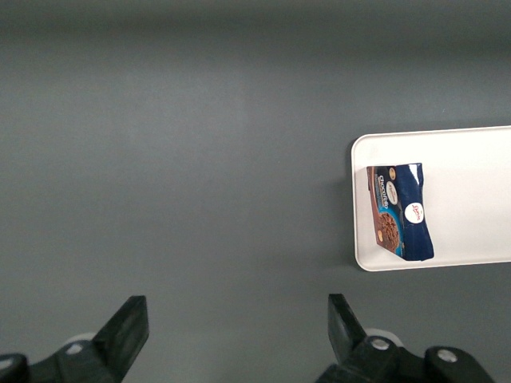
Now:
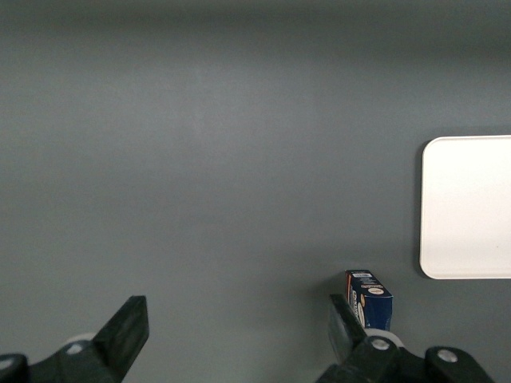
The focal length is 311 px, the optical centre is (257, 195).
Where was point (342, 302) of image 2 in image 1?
on the gripper
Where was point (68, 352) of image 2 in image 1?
on the gripper
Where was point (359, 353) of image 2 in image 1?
on the gripper
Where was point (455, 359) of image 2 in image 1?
on the gripper
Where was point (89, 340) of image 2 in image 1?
on the gripper
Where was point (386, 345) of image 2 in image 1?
on the gripper
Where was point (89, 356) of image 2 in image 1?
on the gripper
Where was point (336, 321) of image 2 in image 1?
on the gripper
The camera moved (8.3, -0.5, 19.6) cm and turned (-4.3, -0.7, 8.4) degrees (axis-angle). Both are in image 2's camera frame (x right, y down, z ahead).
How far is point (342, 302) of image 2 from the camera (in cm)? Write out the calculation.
In image 1: it moves with the camera, so can't triangulate
Estimated depth ≈ 13.5 cm
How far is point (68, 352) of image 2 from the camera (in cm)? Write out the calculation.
In image 1: it moves with the camera, so can't triangulate
Estimated depth ≈ 10.2 cm
